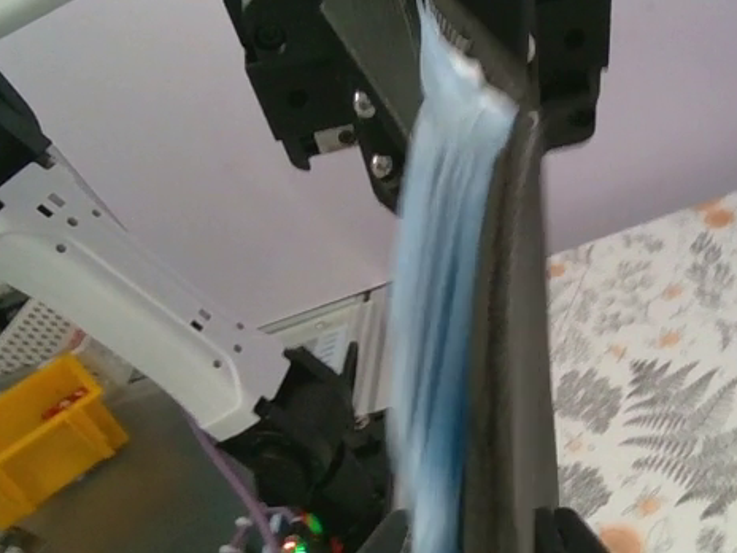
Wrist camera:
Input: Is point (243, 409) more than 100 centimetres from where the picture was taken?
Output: no
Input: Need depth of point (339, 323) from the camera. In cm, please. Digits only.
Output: 79.2
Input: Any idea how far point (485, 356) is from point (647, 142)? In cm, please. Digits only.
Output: 65.8
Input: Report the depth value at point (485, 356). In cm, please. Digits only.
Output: 7.2
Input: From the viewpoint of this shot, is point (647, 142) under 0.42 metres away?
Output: no
